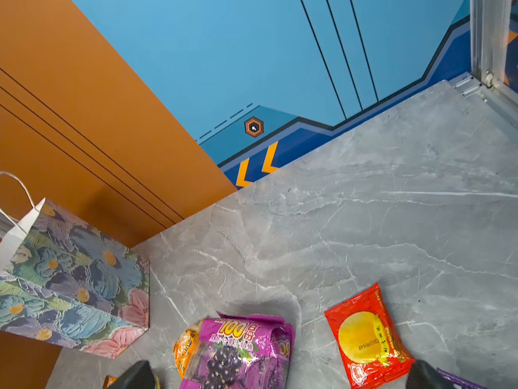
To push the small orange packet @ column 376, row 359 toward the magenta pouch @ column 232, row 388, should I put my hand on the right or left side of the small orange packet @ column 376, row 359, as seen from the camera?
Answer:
right
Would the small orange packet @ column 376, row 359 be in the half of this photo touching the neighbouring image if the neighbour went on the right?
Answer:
yes
